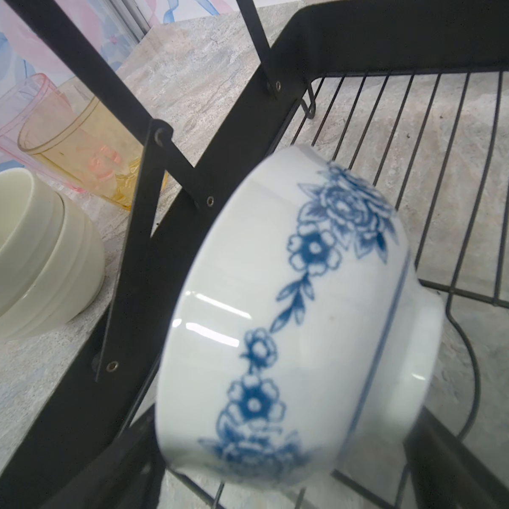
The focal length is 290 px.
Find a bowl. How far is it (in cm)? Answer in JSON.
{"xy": [301, 345], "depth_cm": 6.1}
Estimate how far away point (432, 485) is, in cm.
7.8
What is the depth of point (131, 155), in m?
0.252
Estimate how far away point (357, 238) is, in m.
0.070
